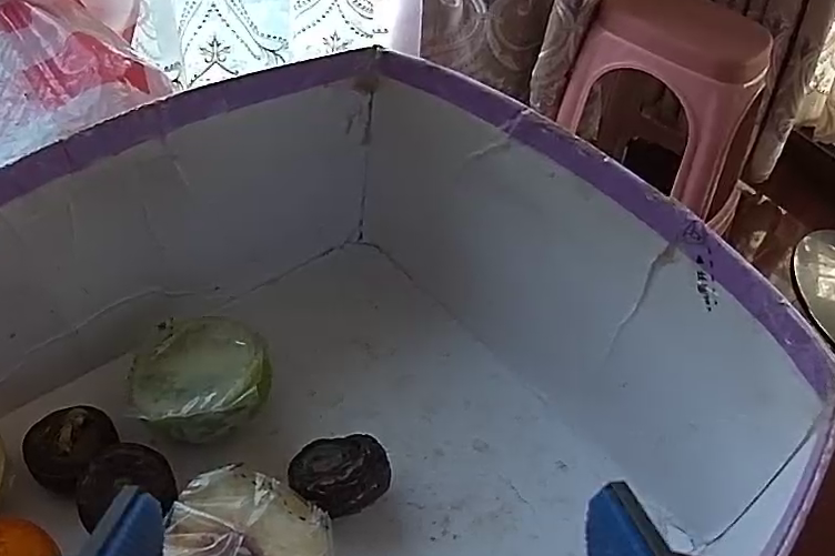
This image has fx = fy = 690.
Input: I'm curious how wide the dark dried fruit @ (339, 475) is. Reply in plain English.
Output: 3.8 centimetres, roughly.
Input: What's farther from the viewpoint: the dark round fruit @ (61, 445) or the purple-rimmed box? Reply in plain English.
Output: the purple-rimmed box
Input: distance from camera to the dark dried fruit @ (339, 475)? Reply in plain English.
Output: Looks like 24.8 centimetres.
